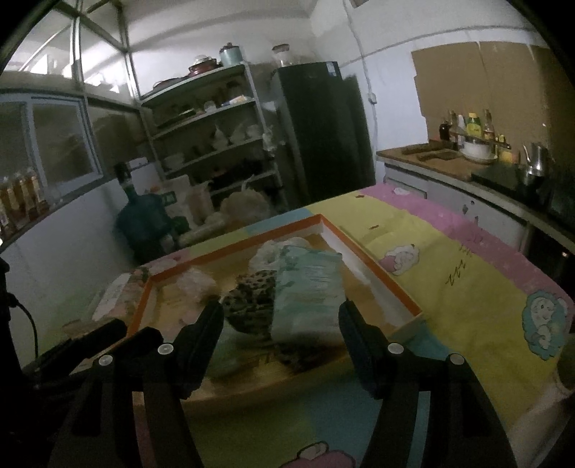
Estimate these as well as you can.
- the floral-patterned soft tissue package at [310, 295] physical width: 5 cm
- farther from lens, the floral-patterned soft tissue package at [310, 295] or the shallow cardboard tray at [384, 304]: The shallow cardboard tray
